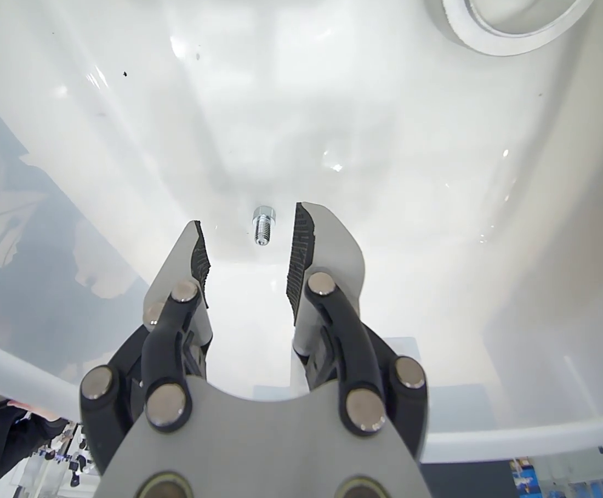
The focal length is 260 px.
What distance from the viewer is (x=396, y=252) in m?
0.17

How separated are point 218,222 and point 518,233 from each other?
0.17 m

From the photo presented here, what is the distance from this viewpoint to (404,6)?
78 mm

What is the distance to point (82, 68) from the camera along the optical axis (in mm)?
84

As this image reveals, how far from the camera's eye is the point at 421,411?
69 mm

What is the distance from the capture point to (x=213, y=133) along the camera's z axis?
0.353 feet

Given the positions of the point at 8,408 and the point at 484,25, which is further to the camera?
the point at 8,408

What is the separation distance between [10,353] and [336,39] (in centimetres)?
13.8

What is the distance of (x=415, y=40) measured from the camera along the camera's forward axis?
8.6 cm

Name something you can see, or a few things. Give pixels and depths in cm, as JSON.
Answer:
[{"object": "tray floor", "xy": [370, 128], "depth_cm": 10.9}, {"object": "small silver bolt", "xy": [263, 224], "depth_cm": 13.7}]

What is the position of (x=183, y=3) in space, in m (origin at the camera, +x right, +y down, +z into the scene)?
(-0.038, -0.080, 0.073)

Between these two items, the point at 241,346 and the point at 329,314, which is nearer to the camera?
the point at 329,314

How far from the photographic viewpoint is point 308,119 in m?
0.10

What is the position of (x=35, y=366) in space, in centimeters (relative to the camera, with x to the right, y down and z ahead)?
(-7.9, 3.5, 6.9)

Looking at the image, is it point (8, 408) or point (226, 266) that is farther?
point (8, 408)

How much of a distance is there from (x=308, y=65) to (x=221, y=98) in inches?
1.41

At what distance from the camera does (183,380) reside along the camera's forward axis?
61mm
